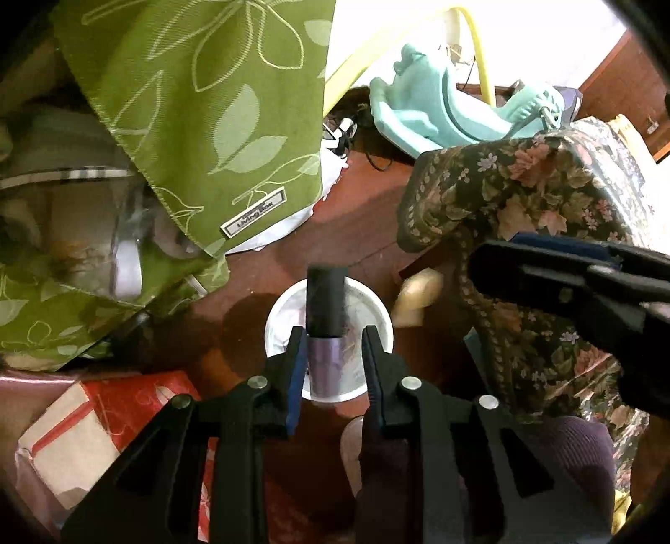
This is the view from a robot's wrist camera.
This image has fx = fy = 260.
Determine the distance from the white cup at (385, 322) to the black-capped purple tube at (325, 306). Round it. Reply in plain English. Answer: It's about 28 centimeters.
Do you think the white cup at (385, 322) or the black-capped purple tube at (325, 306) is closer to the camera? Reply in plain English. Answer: It's the black-capped purple tube.
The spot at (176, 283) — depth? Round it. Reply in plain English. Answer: Roughly 40 centimeters.
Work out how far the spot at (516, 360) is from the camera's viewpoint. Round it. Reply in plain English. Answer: Looks like 31 centimeters.
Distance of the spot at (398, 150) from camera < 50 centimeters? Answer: No
